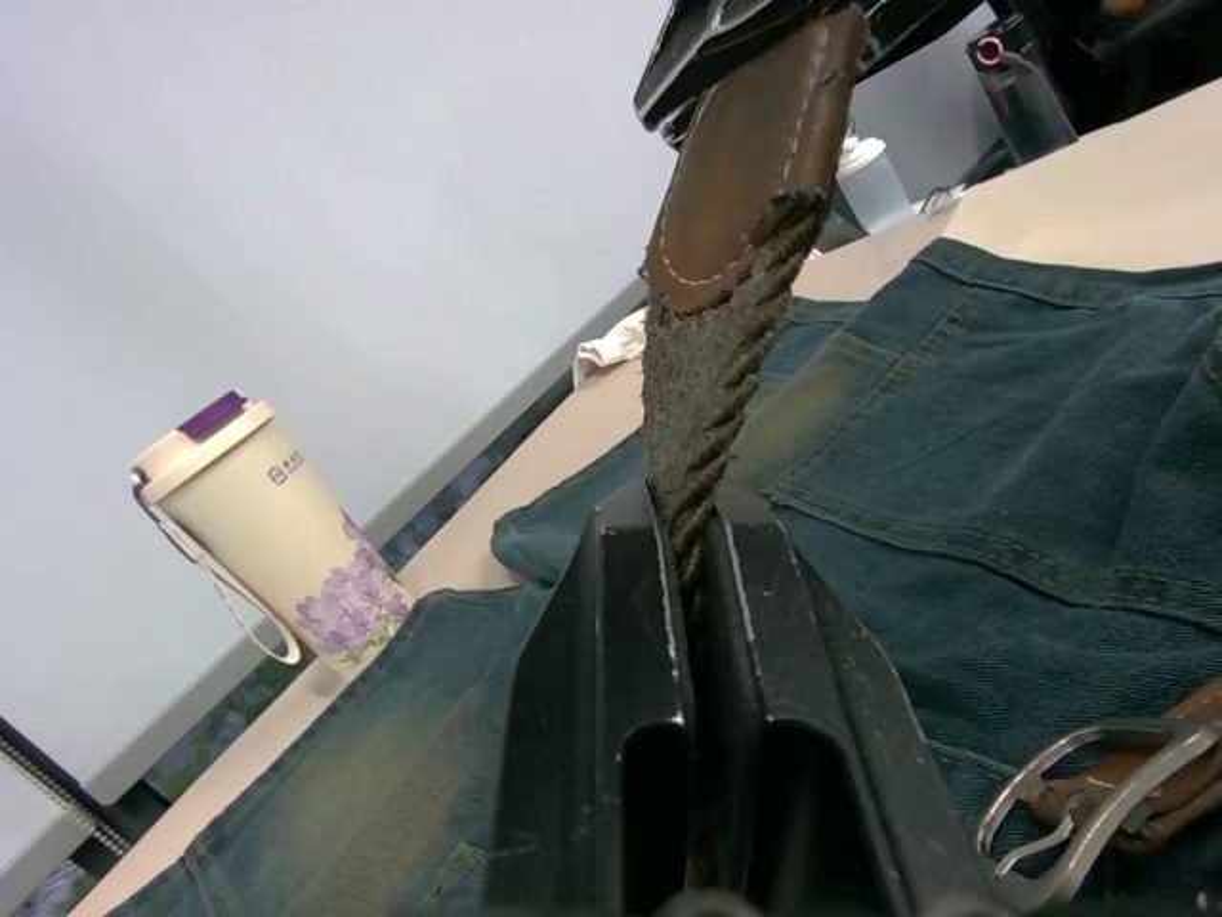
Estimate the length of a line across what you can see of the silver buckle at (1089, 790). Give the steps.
Actual size ≈ 2.3 cm
Endpoints: (1045, 749), (1127, 826)
Size in the image = sqrt((1127 - 1045)^2 + (826 - 749)^2) = 112 px
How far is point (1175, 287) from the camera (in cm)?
28.4
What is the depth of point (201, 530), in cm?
42.4
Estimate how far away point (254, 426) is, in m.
0.432
